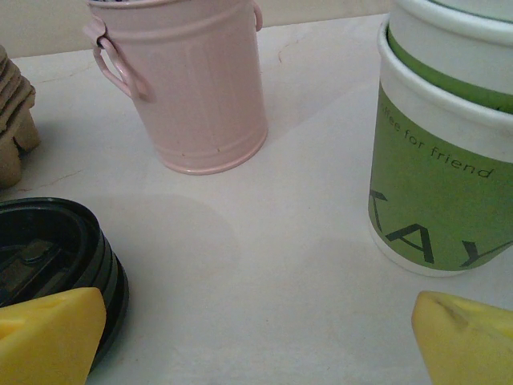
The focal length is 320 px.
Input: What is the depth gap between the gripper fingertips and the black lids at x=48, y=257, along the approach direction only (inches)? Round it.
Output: ~2 in
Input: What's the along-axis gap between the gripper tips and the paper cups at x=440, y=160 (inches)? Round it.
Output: ~1 in
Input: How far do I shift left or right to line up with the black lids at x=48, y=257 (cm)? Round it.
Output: 10 cm to the left
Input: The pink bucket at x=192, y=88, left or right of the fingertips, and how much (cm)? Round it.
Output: 4 cm to the left
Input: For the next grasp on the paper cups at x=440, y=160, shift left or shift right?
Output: Right
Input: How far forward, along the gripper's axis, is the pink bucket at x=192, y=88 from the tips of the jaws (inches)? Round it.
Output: ~4 in
